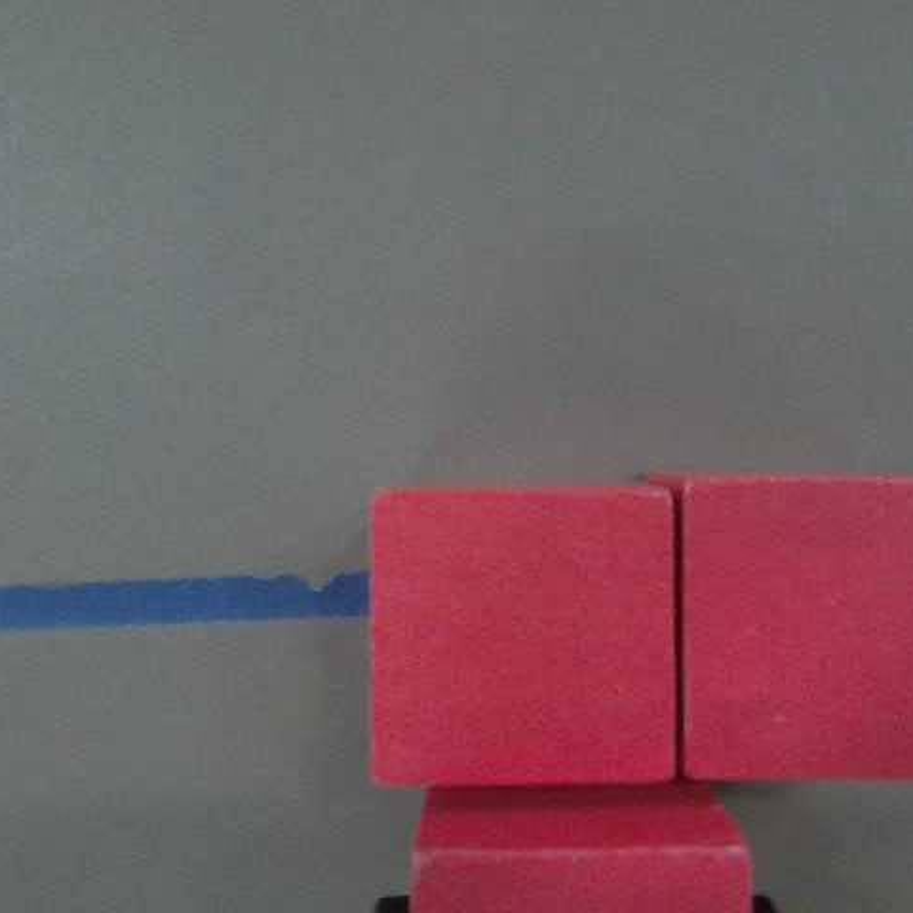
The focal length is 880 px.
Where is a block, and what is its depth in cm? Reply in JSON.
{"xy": [525, 619], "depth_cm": 14.7}
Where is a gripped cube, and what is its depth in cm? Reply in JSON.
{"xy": [660, 847], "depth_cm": 13.4}
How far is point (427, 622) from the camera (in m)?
0.147
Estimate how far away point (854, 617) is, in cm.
14.8
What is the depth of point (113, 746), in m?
0.196
